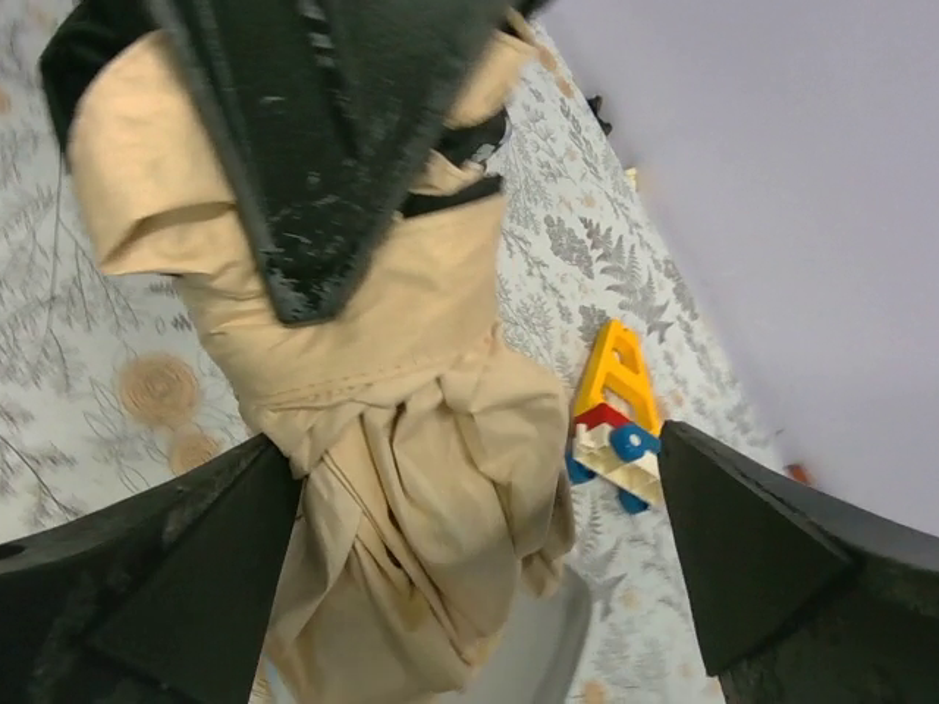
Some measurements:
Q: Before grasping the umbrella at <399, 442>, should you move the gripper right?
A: no
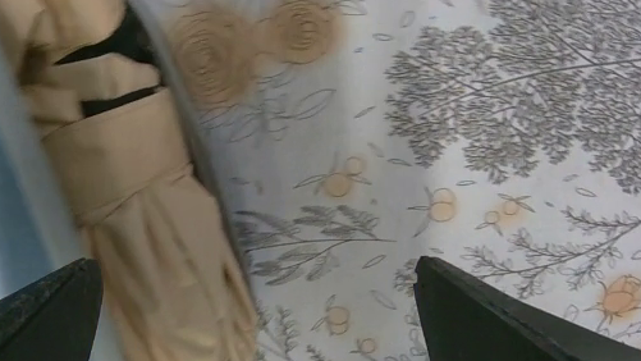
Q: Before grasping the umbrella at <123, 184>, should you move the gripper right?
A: no
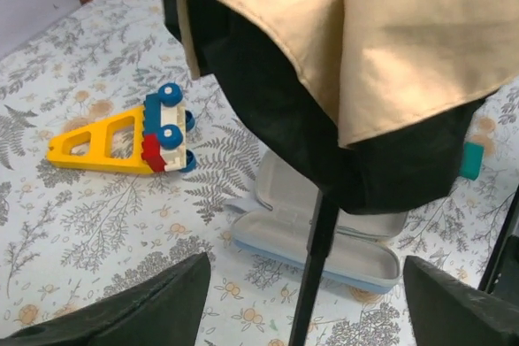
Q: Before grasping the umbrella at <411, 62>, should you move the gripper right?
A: yes
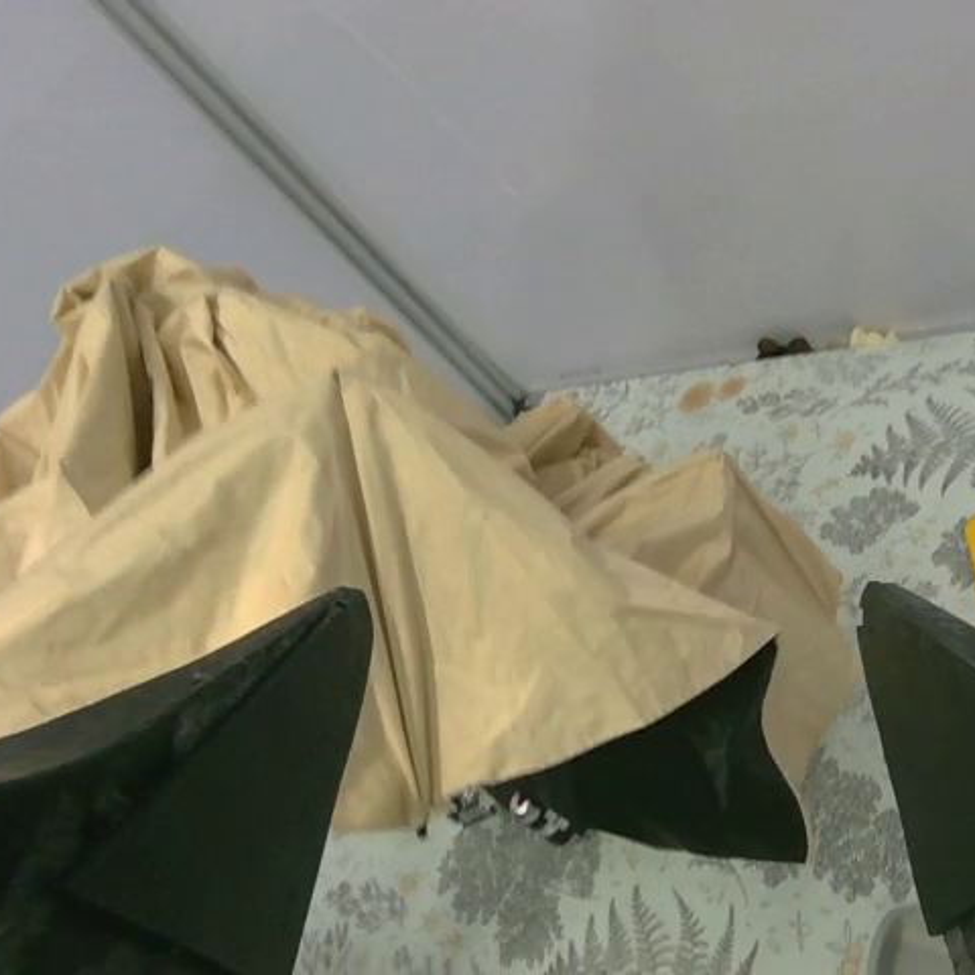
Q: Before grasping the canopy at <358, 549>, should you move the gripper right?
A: no
